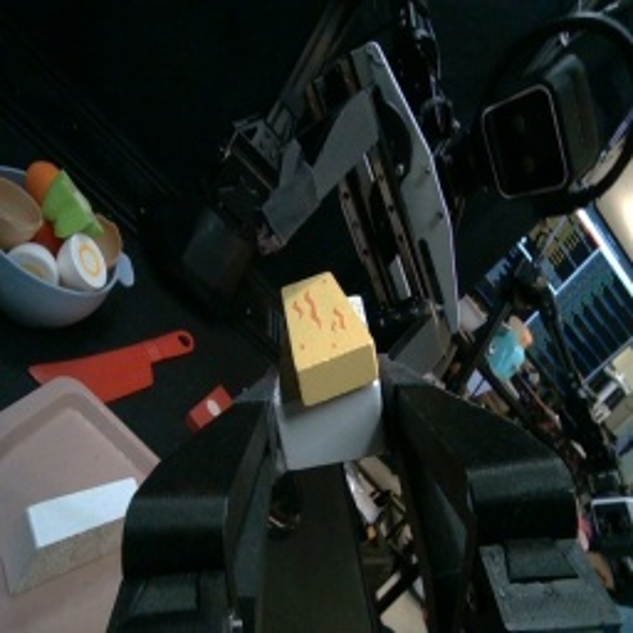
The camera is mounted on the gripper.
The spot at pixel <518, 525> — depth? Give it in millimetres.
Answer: 71 mm
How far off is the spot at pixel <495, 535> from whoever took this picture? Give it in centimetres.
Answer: 7.1 cm
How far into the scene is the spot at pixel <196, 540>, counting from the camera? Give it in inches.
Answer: 2.7 in
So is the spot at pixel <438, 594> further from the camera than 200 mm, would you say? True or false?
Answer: False
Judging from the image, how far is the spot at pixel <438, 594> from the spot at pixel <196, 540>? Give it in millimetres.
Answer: 65 mm
